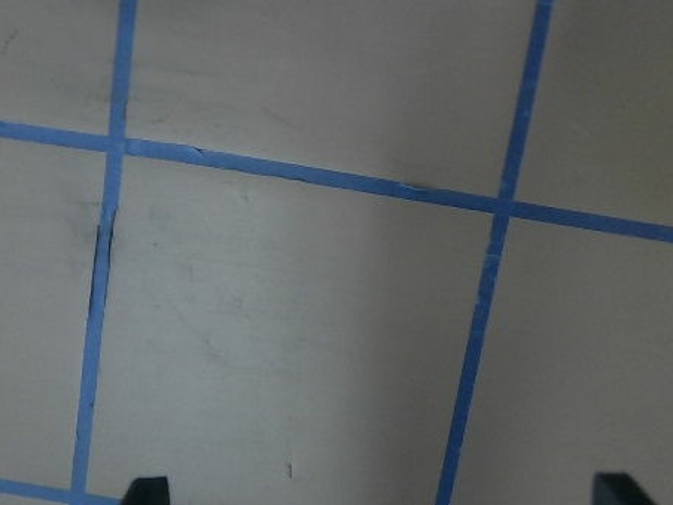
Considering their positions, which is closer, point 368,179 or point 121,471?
point 368,179

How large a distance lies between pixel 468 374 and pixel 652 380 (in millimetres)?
110

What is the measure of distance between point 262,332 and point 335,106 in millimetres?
140

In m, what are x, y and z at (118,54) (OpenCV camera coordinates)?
(-0.123, -0.112, 0.385)

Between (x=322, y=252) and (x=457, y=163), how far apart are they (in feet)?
0.31

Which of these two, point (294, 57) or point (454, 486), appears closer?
point (294, 57)

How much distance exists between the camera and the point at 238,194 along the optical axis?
15.69 inches

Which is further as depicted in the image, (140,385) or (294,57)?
(140,385)

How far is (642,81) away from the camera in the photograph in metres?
0.39

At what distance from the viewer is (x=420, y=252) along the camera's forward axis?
1.325ft

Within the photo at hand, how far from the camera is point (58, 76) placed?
0.39 m

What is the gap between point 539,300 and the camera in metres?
0.41

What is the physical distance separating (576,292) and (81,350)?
29.7cm

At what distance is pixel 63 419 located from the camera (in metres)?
0.42

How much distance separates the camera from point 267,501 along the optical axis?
429mm

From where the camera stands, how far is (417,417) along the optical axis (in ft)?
1.38

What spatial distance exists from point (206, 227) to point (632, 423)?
282 mm

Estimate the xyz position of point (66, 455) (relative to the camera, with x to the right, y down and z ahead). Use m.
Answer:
(-0.167, 0.125, 0.424)

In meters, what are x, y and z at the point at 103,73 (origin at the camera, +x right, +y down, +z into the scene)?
(-0.132, -0.102, 0.387)

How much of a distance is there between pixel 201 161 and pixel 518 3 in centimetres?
19.9

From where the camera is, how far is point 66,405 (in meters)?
0.42
